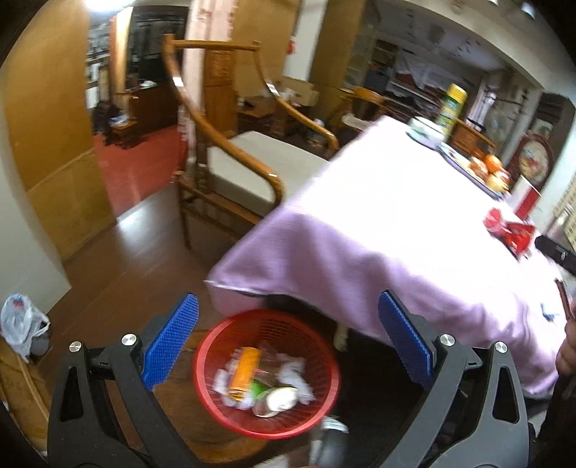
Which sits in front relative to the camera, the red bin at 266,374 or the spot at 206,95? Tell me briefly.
Closer: the red bin at 266,374
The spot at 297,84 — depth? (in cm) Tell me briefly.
It's 198.4cm away.
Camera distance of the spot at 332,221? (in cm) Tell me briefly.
Maybe 20.7cm.
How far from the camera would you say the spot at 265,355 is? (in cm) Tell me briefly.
It's roughly 35.7cm from the lens.
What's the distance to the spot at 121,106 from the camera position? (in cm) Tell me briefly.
Estimated at 209.8cm.
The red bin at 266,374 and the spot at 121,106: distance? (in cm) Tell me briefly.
Straight line: 354.7cm.
